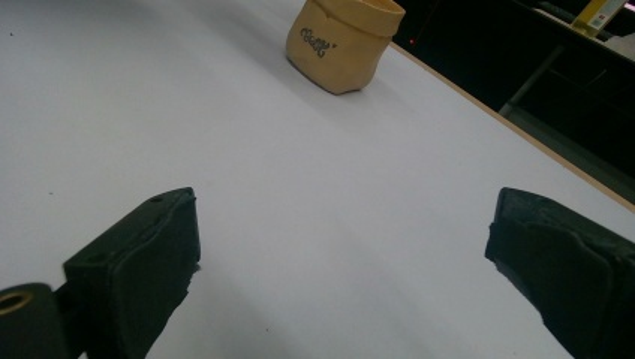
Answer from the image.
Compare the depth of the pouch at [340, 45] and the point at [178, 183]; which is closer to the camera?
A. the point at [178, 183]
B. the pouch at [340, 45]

A

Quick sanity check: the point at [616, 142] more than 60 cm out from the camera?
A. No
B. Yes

B

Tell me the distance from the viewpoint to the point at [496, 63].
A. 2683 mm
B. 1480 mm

B

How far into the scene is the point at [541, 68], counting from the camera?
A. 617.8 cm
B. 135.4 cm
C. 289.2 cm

B

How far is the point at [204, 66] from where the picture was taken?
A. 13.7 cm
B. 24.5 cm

B

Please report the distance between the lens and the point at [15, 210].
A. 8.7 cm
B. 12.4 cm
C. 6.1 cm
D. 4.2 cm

B

